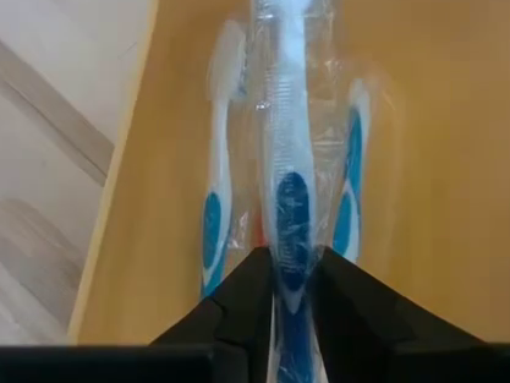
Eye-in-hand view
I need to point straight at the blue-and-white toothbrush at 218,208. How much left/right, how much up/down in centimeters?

2.4 centimetres left; 0.0 centimetres up

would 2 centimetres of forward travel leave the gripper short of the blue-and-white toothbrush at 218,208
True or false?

True

